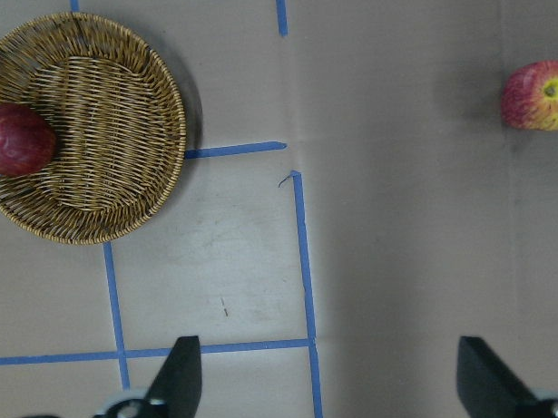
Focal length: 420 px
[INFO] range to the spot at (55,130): 19.5 inches
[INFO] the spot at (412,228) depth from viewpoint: 18.8 inches
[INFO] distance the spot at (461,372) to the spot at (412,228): 14.0 inches
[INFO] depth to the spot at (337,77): 18.2 inches
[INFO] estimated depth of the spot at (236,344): 20.1 inches
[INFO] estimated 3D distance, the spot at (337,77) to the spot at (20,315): 18.8 inches
